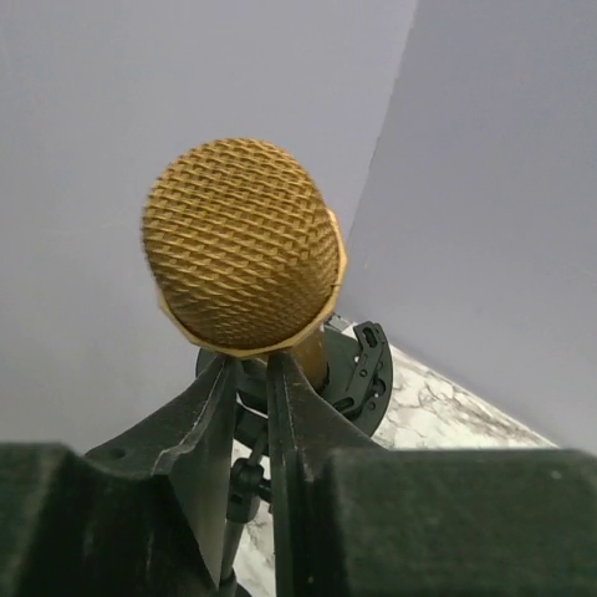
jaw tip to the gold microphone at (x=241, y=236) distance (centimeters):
5.9
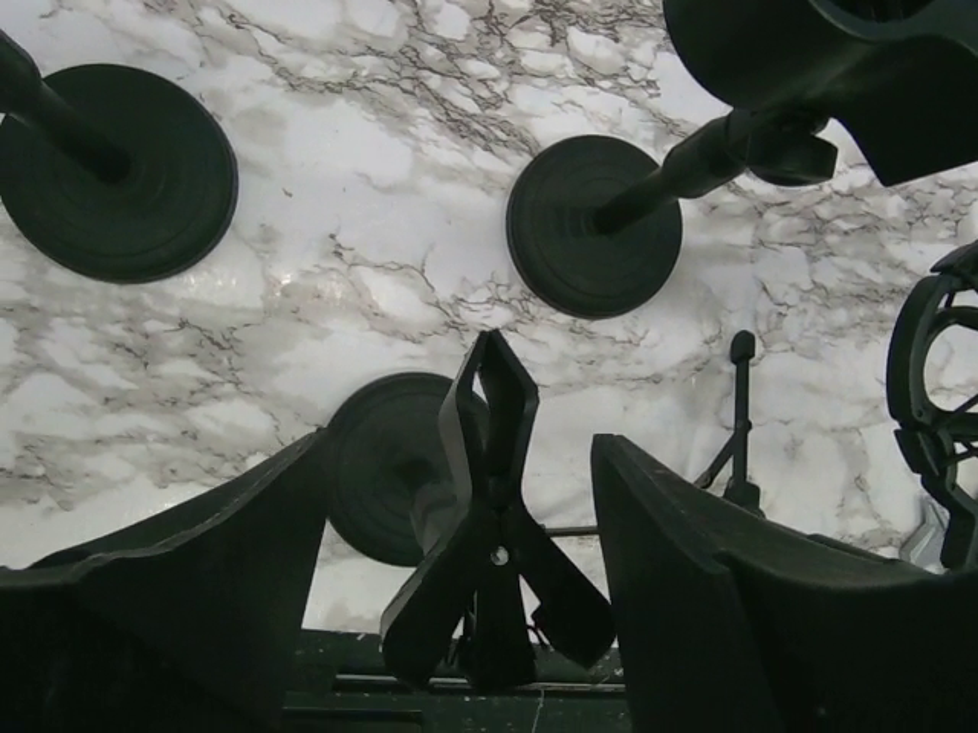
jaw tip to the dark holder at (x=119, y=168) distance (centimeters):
25.3
